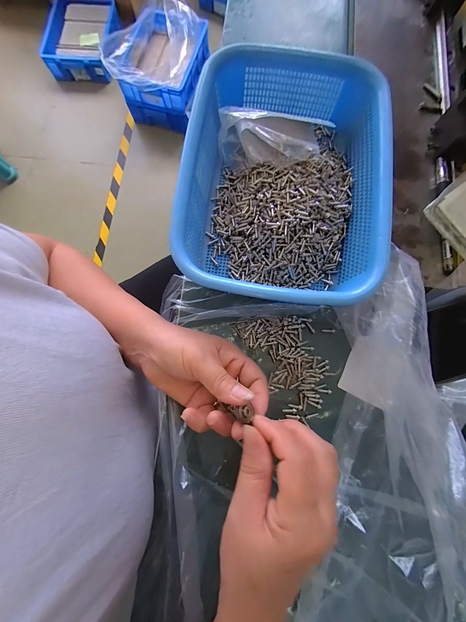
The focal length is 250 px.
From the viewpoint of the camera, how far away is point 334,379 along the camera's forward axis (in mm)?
280

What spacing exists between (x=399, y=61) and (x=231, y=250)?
1.184 feet

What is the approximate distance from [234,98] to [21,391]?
383 millimetres

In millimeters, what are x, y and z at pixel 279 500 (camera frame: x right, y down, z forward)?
(30, 122, 161)

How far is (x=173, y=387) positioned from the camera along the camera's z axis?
248mm

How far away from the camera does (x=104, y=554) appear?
0.544 feet

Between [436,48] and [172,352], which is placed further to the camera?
[436,48]

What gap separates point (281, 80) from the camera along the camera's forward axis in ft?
0.992

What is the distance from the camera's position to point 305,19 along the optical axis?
38.4 cm

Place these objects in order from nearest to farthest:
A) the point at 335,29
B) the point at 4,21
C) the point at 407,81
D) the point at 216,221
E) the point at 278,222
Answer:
the point at 278,222 → the point at 216,221 → the point at 407,81 → the point at 335,29 → the point at 4,21

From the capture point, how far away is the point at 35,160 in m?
1.212

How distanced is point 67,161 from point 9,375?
1.527 meters

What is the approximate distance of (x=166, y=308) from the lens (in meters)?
0.303

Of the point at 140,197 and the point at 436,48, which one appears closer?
the point at 436,48

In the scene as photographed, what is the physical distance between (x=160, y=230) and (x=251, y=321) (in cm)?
104.4

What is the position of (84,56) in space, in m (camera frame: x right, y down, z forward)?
(-0.749, -1.285, 1.254)

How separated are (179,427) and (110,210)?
4.106ft

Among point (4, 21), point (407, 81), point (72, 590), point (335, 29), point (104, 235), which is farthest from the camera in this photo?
point (4, 21)

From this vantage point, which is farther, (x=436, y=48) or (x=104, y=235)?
(x=104, y=235)

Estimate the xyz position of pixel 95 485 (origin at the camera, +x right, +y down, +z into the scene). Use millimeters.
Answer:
(-96, 122, 174)

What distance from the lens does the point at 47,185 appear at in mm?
1259

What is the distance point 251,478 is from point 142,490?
10.0 centimetres

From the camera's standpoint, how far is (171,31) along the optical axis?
104.5cm
